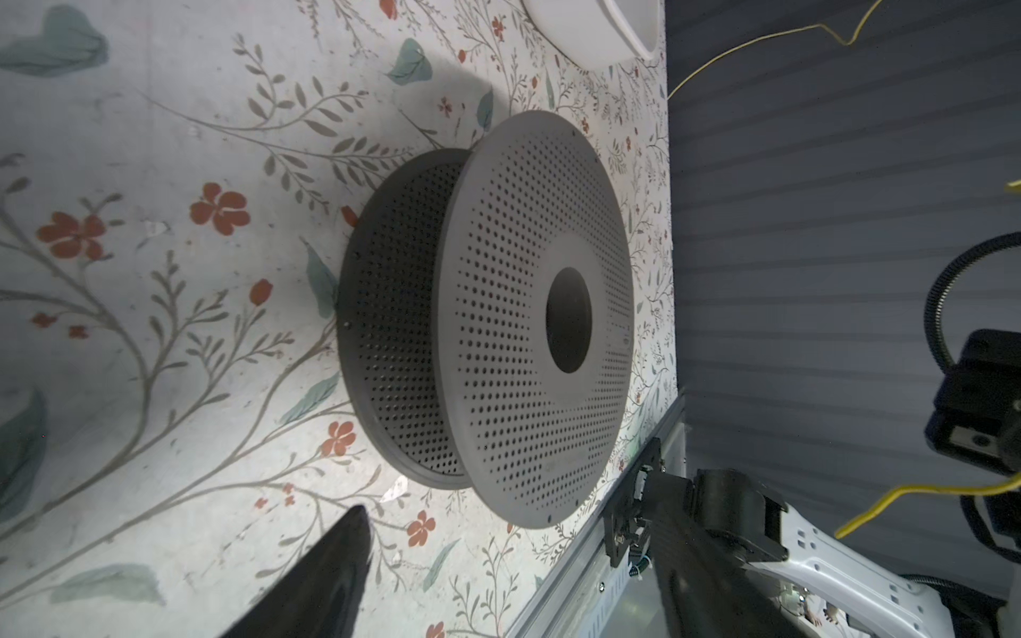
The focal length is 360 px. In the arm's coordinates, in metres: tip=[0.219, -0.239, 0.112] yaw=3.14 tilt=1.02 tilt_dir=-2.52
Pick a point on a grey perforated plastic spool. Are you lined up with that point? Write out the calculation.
Grey perforated plastic spool: pixel (533, 218)
Spot straight below the gripper: (321, 455)
Offset right in the image ~ 0.060 m
Offset up in the image ~ 0.098 m
Image right, in the arm's axes = (cos(yaw), sin(yaw)) = (cos(3.14), sin(3.14)) = (-1.000, 0.002)
Image up, in the arm's axes = (-sin(yaw), cos(yaw)) = (-0.002, -1.000)
Move = offset right * image right + offset up * image up = 0.060 * (-1.000, 0.002) + 0.098 * (-0.002, -1.000) = (-0.060, -0.098) m
Goal = tip + move = (0.219, -0.239) + (-0.060, -0.098) = (0.159, -0.337) m
Length of the move = sqrt((-0.060)**2 + (-0.098)**2) = 0.115 m
Lined up (within 0.02 m)? 0.115 >= 0.02, so no
